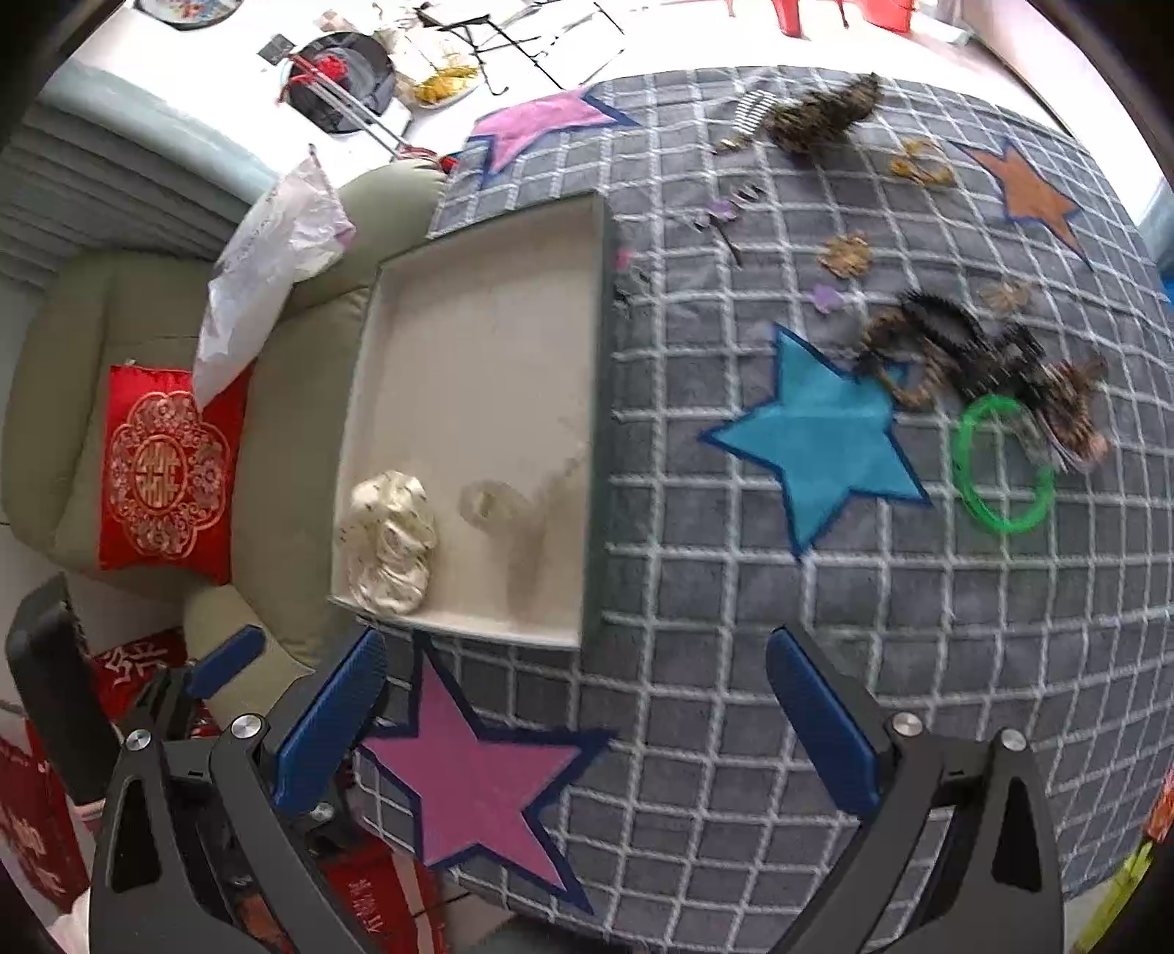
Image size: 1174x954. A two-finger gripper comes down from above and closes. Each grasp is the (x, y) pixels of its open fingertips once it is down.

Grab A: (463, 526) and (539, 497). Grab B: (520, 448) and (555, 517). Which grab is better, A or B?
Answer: A

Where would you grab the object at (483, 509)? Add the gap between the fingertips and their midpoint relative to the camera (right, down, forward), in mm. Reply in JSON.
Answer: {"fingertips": [[486, 476], [512, 541]], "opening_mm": 47, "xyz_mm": [-47, 4, 279]}

